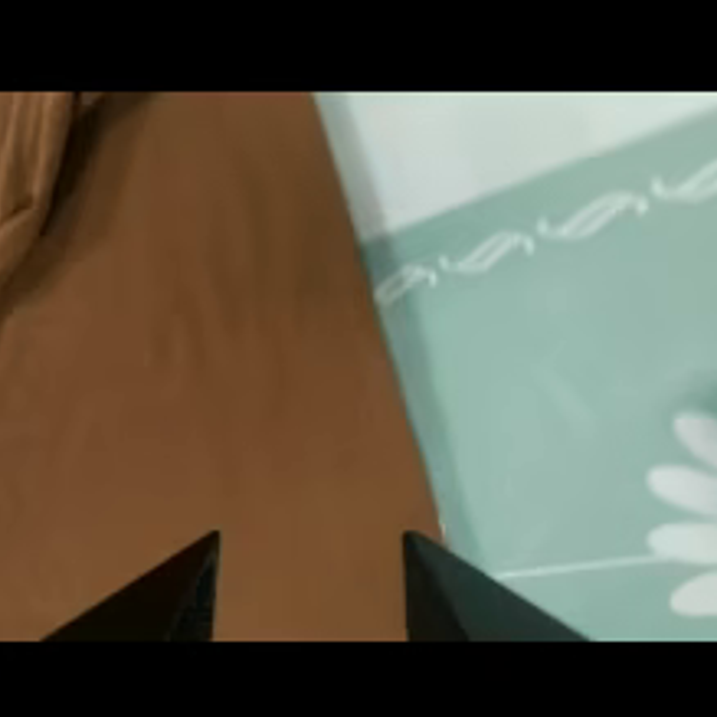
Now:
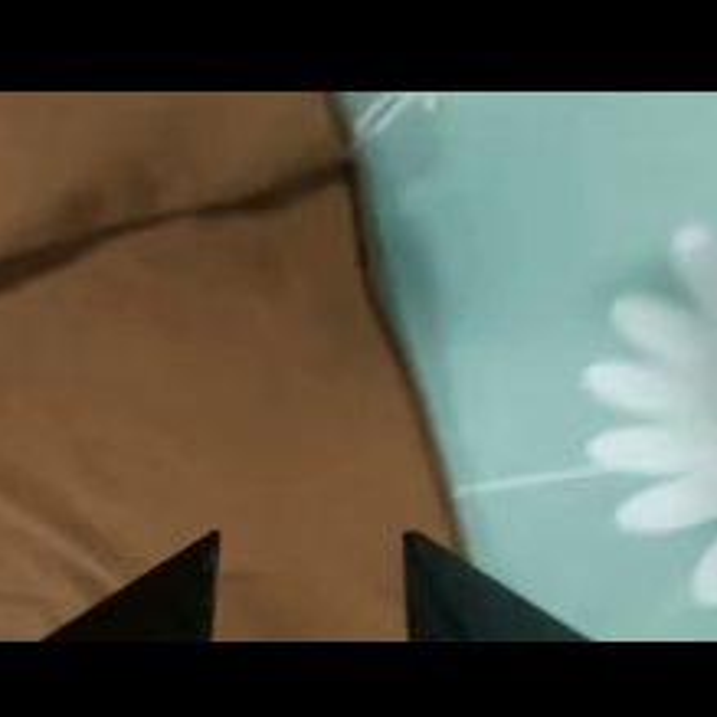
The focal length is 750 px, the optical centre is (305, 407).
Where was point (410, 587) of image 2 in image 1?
on the gripper
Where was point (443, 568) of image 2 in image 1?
on the gripper
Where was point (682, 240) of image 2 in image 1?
out of view
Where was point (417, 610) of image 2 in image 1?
on the gripper
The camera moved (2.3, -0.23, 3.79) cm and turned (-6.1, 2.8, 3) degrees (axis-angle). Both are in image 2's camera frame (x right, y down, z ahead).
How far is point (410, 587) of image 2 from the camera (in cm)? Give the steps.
Match in image 1: it moves with the camera, so can't triangulate
Depth ≈ 18.7 cm
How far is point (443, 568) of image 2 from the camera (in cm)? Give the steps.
Match in image 1: it moves with the camera, so can't triangulate
Depth ≈ 16.6 cm
